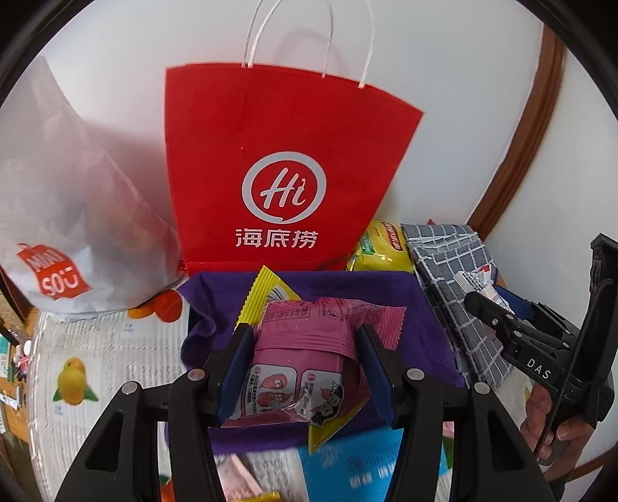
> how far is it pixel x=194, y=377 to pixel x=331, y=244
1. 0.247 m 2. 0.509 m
1.
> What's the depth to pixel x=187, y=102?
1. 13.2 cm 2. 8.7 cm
1.
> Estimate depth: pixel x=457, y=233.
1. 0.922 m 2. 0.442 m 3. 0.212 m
2.
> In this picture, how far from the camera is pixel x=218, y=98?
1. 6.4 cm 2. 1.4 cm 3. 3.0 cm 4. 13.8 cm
4.
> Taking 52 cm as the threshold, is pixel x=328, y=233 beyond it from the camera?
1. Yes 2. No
2.
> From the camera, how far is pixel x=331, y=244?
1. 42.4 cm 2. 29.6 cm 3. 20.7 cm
2.
